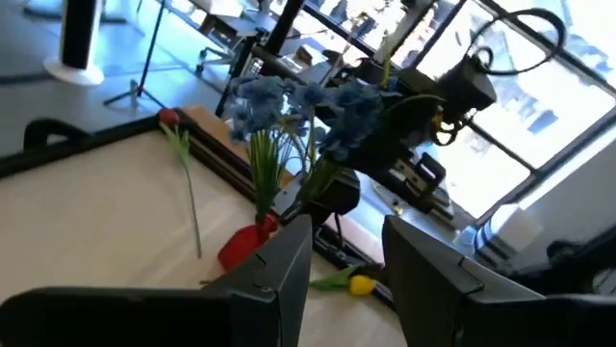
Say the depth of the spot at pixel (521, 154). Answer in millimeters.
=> Maybe 3017 mm.
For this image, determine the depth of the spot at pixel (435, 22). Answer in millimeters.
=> Depth: 2783 mm.
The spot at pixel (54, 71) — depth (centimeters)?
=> Estimated at 172.3 cm.
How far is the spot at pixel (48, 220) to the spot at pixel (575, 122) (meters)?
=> It comes to 3.638 m.
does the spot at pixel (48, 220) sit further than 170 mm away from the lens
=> yes
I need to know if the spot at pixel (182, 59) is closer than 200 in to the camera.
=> yes
